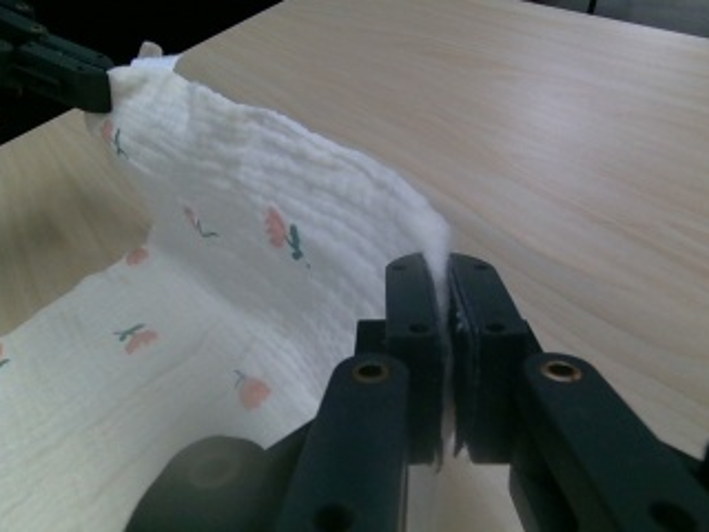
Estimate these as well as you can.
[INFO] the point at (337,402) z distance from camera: 2.5 inches
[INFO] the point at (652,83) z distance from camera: 11.8 inches
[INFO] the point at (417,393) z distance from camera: 3.0 inches
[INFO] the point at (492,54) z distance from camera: 14.7 inches
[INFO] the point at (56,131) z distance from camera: 19.1 inches
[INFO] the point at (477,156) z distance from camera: 11.7 inches
